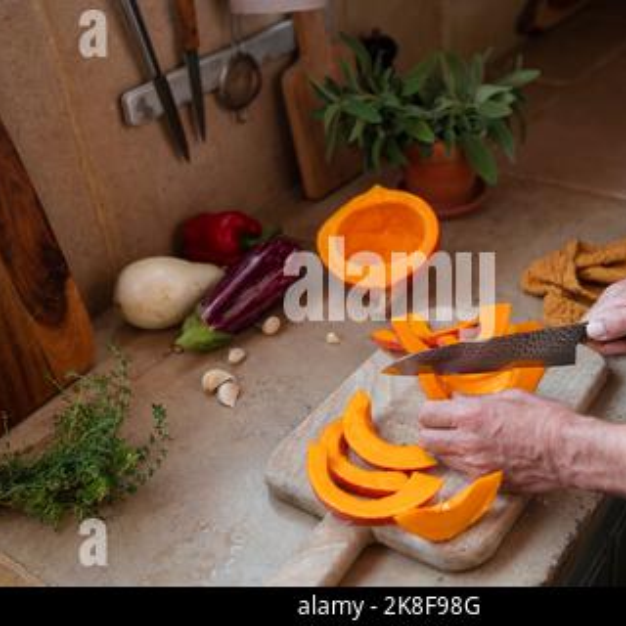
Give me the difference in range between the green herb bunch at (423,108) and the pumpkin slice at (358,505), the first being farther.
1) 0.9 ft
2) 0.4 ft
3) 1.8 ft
3

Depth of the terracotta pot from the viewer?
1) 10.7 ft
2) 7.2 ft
2

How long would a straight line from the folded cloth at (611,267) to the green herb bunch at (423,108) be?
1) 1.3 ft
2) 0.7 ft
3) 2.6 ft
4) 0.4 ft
1

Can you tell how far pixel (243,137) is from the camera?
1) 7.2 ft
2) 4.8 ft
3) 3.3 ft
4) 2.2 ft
1

